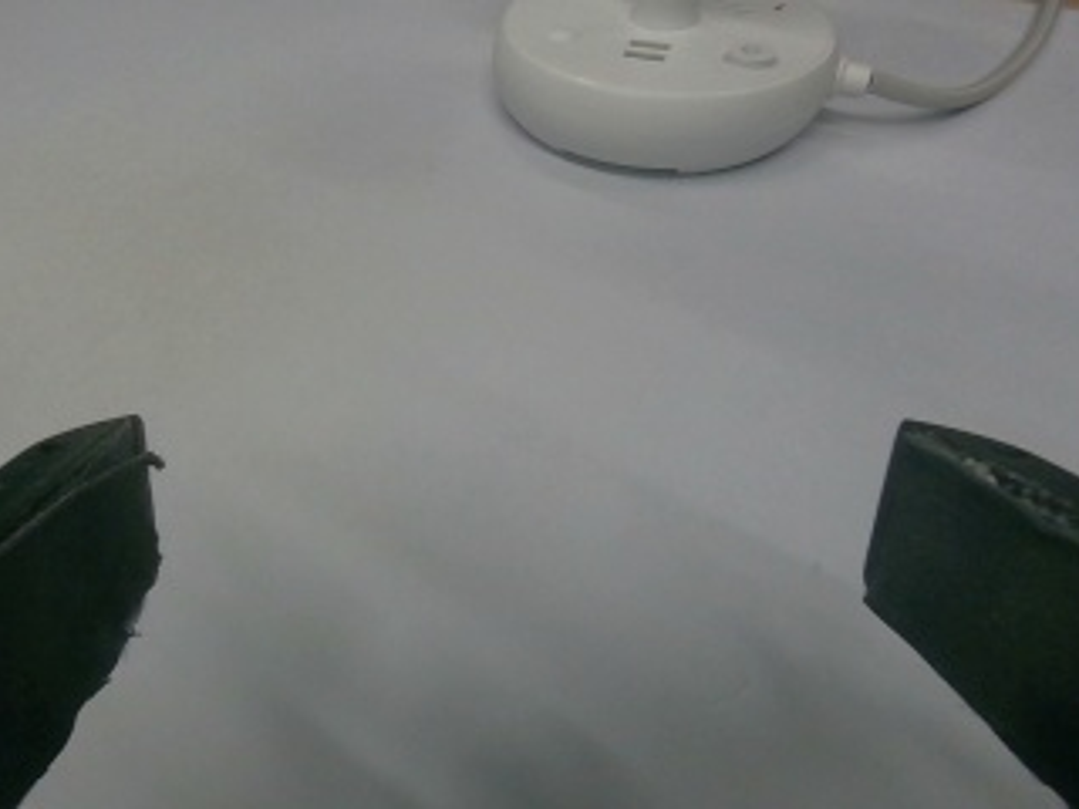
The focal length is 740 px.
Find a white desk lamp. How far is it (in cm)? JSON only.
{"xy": [676, 85], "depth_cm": 22.6}
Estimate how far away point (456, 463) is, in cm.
17.1
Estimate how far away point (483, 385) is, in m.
0.186
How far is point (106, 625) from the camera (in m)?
0.073
